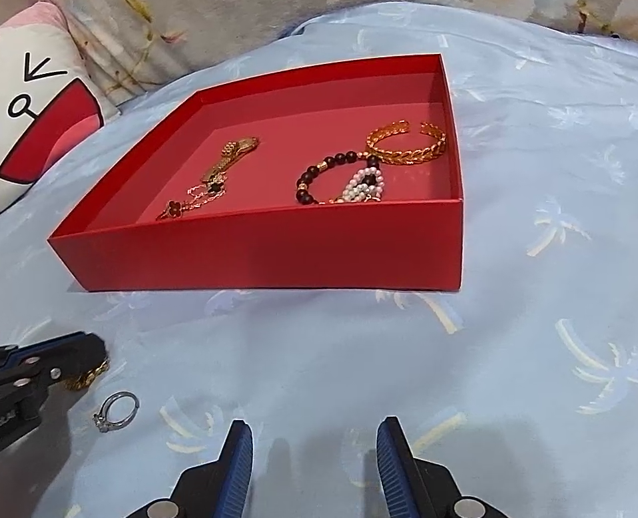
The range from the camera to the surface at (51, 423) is 17.3cm.
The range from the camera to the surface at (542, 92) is 31.7cm.
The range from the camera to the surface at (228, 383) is 17.1cm.
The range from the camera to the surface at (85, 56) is 60.1cm.
